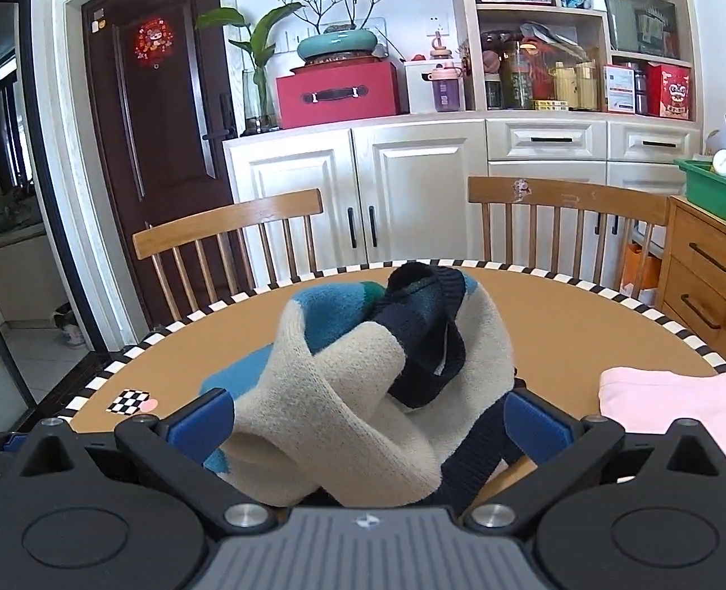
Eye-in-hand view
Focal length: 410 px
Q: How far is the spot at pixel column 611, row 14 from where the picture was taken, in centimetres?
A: 99.2 centimetres
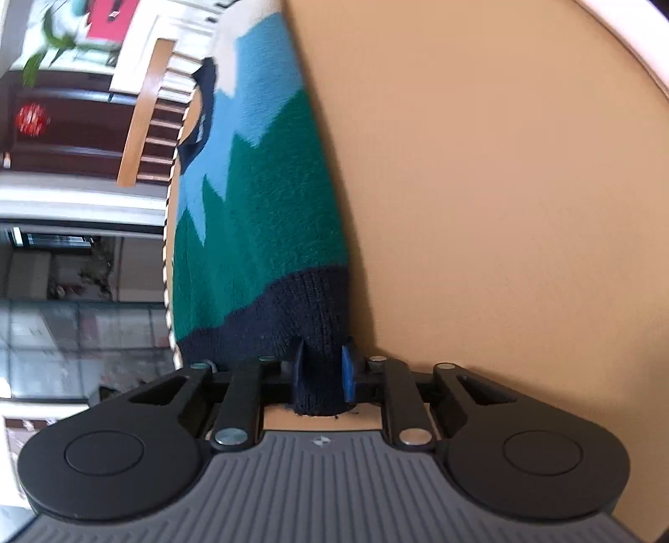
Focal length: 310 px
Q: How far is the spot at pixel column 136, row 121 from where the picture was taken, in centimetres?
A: 68.2 centimetres
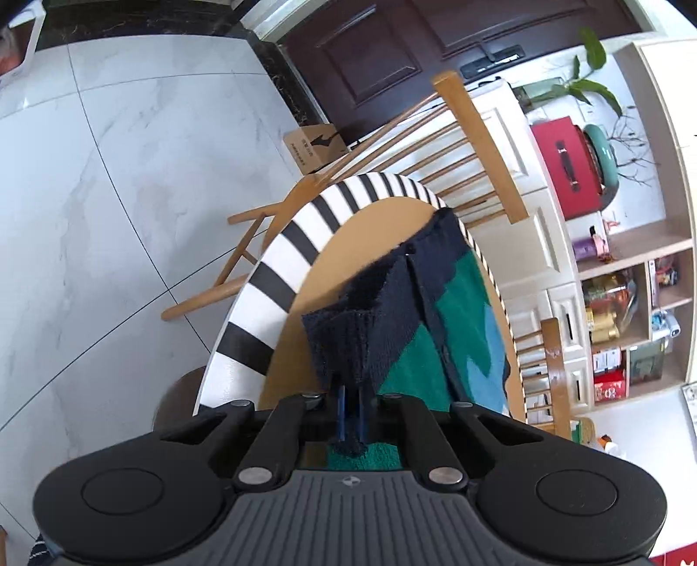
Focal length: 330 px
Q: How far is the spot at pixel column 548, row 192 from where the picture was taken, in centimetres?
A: 106.9 centimetres
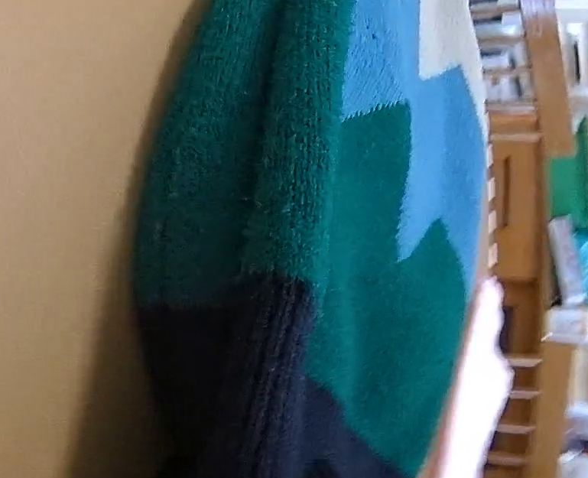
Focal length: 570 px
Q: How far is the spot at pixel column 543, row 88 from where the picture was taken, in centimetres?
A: 91.3 centimetres
